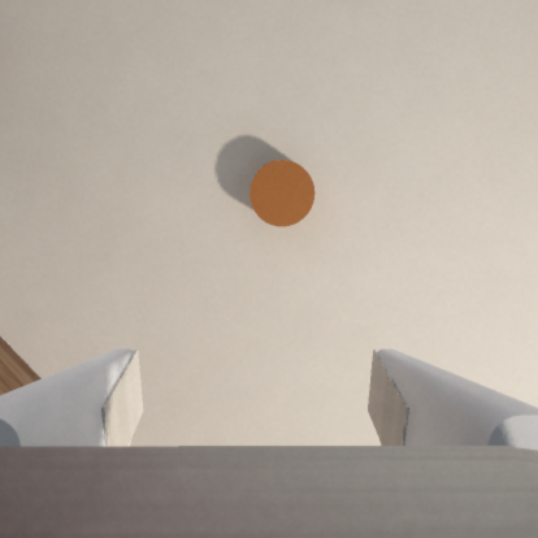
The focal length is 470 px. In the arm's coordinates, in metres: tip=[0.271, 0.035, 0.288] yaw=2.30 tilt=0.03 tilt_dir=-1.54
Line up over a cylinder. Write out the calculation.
Cylinder: at (282, 192)
Spot straight below the gripper: (263, 218)
Gap right in the image ~ 0.015 m
Gap up in the image ~ 0.023 m
Image right, in the arm's axes = (cos(yaw), sin(yaw)) = (cos(2.30), sin(2.30)) = (-0.666, 0.746)
Image up, in the arm's axes = (-sin(yaw), cos(yaw)) = (-0.746, -0.666)
Move = gap right * image right + gap up * image up = 0.015 * (-0.666, 0.746) + 0.023 * (-0.746, -0.666) = (-0.027, -0.004) m
Target = tip + move = (0.271, 0.035) + (-0.027, -0.004) = (0.244, 0.031) m
Distance to move = sqrt((-0.027)**2 + (-0.004)**2) = 0.027 m
Lined up before moving (within 0.02 m)? 0.027 >= 0.02, so no
